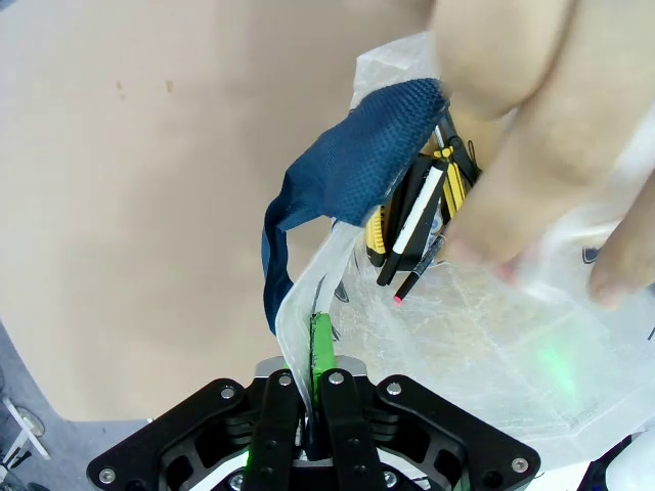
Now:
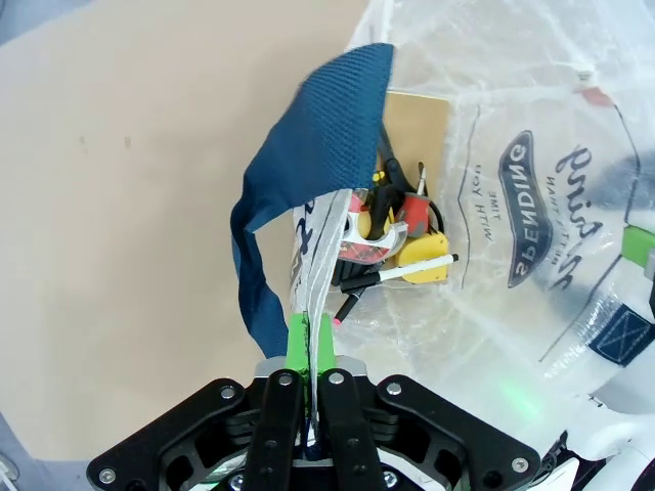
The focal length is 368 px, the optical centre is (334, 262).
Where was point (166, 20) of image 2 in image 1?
out of view
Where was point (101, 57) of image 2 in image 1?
out of view
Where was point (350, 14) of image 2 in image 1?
out of view
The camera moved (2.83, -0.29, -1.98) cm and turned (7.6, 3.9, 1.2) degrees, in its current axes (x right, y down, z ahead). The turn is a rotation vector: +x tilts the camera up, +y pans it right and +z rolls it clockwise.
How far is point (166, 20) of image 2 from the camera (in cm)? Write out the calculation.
Match in image 1: out of view, so can't triangulate
Depth by eye: about 32.7 cm
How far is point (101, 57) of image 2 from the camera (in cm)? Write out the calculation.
Match in image 1: out of view, so can't triangulate
Depth by eye: about 32.0 cm
